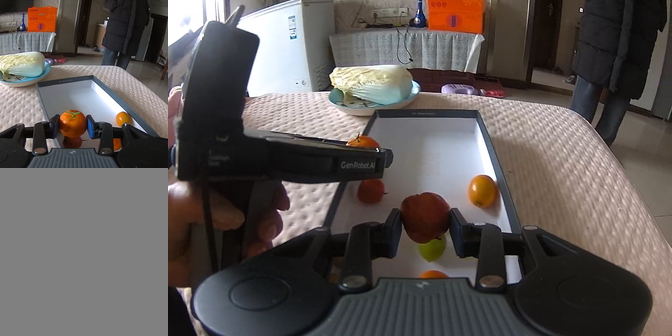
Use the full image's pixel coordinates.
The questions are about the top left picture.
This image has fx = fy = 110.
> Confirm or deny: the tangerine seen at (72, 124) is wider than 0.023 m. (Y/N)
Y
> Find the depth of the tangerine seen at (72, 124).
roughly 12.2 cm
